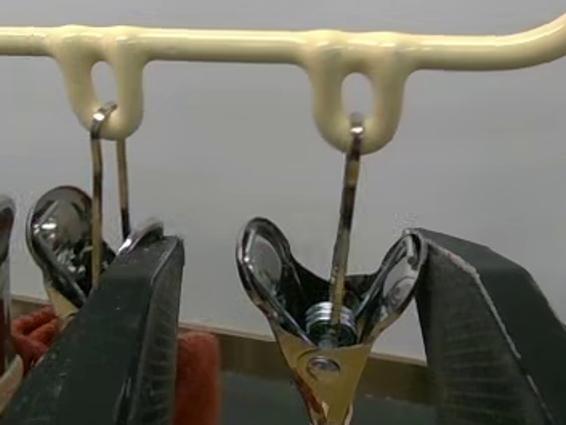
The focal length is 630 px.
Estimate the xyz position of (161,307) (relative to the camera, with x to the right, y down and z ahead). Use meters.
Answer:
(-0.016, 0.012, 0.081)

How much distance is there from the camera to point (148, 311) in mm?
75

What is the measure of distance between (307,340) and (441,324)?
1.01 inches

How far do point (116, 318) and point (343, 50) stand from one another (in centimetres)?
5.9

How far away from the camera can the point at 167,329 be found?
8.3 centimetres

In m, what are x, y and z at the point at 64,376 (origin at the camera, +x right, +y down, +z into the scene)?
(-0.023, 0.018, 0.066)

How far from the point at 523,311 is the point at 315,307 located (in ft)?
0.135

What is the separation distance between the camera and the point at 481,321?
0.077 meters

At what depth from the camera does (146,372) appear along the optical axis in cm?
7.0

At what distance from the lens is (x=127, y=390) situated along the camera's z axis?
64 mm

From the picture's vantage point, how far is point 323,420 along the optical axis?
0.119 metres

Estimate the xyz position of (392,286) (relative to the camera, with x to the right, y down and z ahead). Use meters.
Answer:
(0.017, 0.012, 0.100)

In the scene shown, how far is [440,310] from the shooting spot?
91 millimetres

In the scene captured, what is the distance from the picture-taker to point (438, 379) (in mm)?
90

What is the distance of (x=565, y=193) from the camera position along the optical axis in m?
0.768

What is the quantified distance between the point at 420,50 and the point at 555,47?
0.068 ft

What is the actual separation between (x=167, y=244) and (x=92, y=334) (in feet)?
0.101
